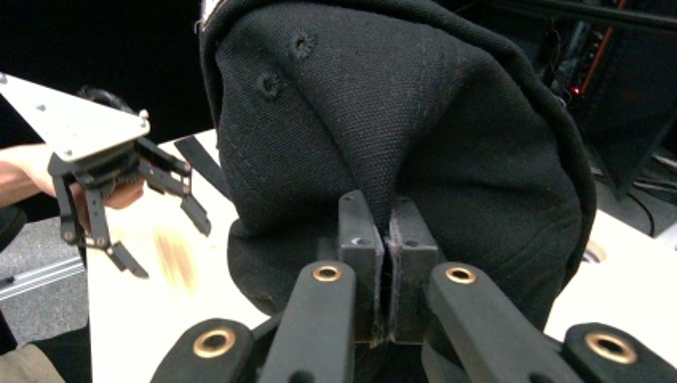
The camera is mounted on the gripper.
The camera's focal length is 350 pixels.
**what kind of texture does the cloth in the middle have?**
it has a coarse woven texture with visible threads.

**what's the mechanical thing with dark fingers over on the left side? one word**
gripper

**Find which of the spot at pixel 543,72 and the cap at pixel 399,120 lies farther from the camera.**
spot at pixel 543,72

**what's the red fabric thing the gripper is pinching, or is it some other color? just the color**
black

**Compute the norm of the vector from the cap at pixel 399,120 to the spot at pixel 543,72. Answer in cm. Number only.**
185.7

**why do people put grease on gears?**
it cuts down friction and wear so the gears run smoothly and last longer.

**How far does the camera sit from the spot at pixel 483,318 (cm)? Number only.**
5.7

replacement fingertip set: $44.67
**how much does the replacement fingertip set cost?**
it's $44.67

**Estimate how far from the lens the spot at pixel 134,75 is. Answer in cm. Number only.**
107.2

